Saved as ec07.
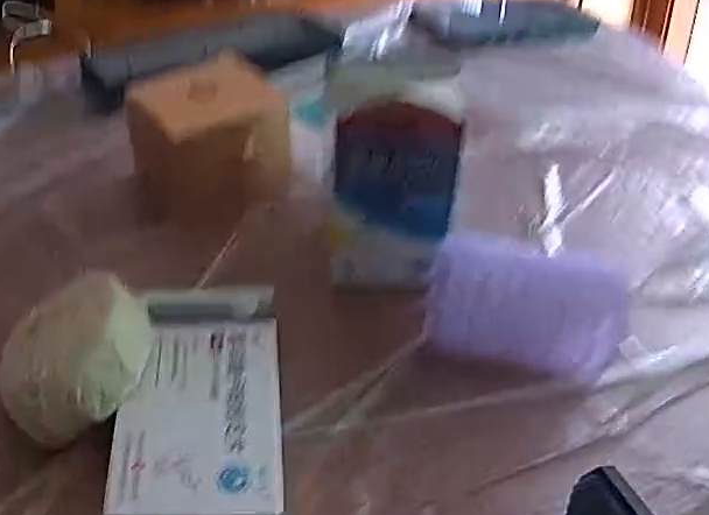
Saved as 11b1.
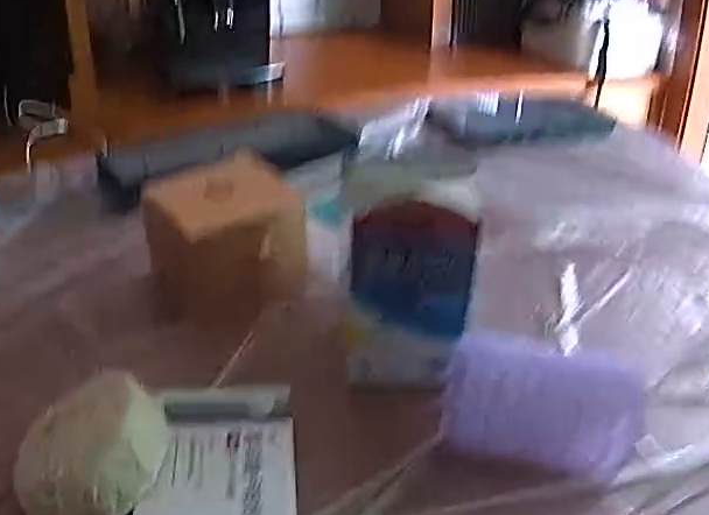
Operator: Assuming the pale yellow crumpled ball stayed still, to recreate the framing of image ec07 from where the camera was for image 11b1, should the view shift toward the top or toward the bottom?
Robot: toward the bottom
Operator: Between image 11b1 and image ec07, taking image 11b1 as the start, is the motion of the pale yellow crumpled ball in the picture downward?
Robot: no
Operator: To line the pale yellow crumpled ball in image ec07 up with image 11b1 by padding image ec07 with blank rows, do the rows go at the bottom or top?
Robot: top
